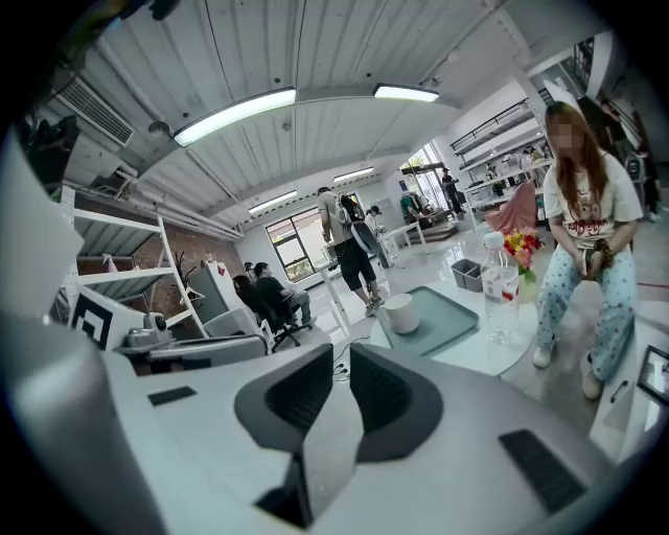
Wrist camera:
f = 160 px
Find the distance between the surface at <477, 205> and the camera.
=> 2.3 m
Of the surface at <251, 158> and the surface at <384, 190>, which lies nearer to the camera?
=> the surface at <251, 158>
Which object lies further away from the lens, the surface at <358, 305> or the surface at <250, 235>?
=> the surface at <250, 235>
